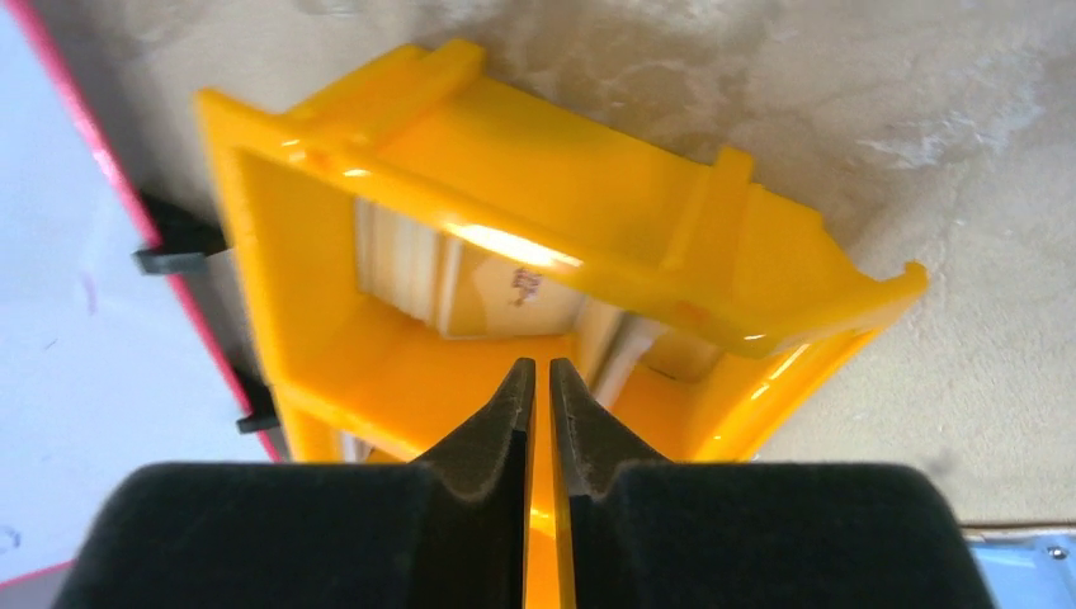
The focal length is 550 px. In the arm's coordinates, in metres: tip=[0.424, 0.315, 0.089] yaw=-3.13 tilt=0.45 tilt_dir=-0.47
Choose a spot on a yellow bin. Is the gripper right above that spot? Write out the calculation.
Yellow bin: at (651, 229)
Where the gripper would land: (623, 237)
Gap right in the picture ≈ 0.019 m
Gap up in the picture ≈ 0.036 m
Picture right, in the arm's axes = (cos(yaw), sin(yaw)) = (cos(-3.13), sin(-3.13)) = (-1.000, -0.012)
Picture up, in the arm's axes = (-sin(yaw), cos(yaw)) = (0.012, -1.000)
Move = gap right × picture right + gap up × picture up = 0.019 × (-1.000, -0.012) + 0.036 × (0.012, -1.000) = (-0.019, -0.036) m
Target = tip + move = (0.424, 0.315) + (-0.019, -0.036) = (0.405, 0.279) m
Length of the move = √((-0.019)² + (-0.036)²) = 0.041 m
Lined up (within 0.02 m)? 0.041 ≥ 0.02, so no
